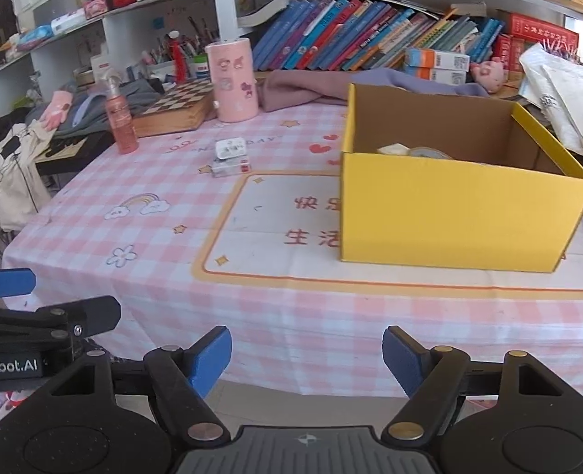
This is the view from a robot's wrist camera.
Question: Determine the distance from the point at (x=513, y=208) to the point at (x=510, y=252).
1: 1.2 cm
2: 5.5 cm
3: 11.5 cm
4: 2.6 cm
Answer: 2

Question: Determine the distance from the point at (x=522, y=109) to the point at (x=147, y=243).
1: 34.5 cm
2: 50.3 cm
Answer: 2

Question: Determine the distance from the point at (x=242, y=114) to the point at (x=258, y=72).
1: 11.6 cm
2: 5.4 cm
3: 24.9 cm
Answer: 3

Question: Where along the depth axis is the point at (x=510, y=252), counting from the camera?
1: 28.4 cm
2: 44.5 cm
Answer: 1

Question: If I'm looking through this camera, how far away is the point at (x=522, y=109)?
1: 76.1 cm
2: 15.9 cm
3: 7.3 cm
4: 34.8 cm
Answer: 4

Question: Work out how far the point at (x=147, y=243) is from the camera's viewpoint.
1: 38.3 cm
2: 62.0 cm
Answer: 1

